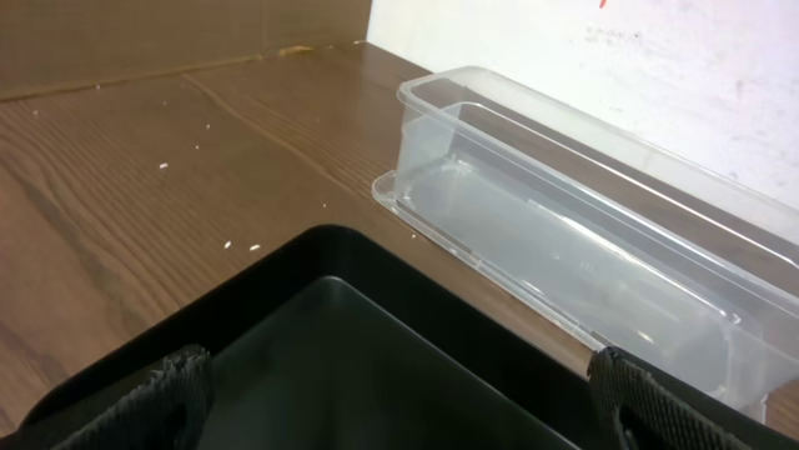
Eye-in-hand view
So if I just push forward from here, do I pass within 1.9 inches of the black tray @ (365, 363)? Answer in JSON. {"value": false}
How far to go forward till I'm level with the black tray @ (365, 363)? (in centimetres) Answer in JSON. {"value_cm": 10.8}
